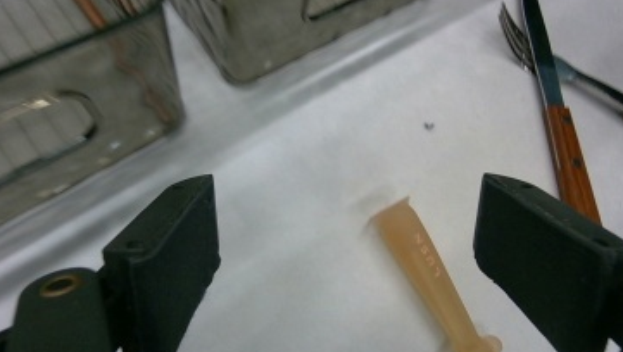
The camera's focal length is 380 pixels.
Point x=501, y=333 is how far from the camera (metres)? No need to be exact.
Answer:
0.17 metres.
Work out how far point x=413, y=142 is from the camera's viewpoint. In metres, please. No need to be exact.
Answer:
0.20 metres.
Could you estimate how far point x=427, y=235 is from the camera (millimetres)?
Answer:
166 millimetres.
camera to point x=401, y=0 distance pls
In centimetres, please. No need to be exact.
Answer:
21 centimetres.
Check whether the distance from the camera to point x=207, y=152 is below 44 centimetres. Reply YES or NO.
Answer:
YES.
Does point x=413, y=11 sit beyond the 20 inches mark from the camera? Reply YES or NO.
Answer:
NO.
